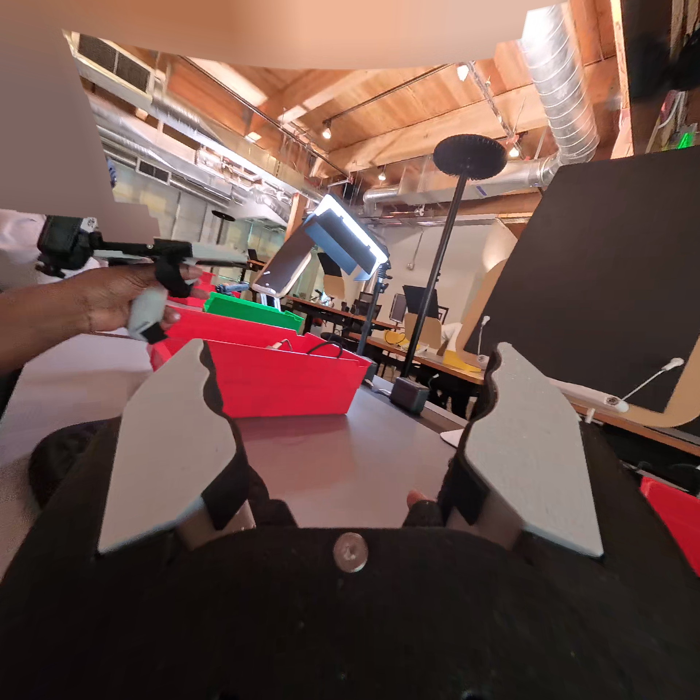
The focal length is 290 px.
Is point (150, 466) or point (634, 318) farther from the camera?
point (634, 318)

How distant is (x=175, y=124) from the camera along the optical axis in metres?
3.823

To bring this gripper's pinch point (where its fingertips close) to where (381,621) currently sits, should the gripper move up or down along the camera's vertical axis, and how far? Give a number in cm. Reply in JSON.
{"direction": "down", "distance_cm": 4.7}

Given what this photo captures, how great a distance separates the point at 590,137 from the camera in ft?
7.688

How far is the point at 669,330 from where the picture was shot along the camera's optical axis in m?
0.400

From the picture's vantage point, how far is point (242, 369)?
0.364 metres

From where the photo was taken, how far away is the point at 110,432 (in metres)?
0.076

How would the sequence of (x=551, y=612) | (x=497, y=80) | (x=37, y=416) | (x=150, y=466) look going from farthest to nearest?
(x=497, y=80) > (x=37, y=416) > (x=150, y=466) > (x=551, y=612)

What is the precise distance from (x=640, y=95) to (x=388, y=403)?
2400mm

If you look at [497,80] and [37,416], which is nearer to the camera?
[37,416]

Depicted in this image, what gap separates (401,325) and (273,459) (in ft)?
10.556

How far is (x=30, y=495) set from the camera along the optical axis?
0.198 meters

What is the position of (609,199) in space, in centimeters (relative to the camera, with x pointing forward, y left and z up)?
(51.9, -45.9, 26.6)

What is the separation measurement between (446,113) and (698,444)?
3.952 meters

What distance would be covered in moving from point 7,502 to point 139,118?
6.759m

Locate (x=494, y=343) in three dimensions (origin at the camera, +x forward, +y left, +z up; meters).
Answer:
(0.545, -0.268, 0.012)

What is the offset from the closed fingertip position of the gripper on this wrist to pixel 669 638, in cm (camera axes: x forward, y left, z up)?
(-10.0, -4.9, -5.2)

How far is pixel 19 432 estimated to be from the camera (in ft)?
0.824

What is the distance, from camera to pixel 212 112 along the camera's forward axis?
166.30 inches

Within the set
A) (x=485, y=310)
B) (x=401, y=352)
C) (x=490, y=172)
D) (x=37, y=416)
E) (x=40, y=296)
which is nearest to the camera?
(x=40, y=296)

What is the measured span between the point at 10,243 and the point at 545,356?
0.999m

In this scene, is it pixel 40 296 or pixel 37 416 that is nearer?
pixel 40 296

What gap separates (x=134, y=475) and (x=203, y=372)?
3.7cm

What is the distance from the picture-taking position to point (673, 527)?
0.895 ft

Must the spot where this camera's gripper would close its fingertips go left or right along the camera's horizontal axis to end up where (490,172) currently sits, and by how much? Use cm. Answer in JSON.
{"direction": "right", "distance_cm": 81.4}

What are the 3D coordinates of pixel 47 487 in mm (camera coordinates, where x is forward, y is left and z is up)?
(194, 200, -91)

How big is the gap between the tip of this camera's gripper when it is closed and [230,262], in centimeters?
23.9
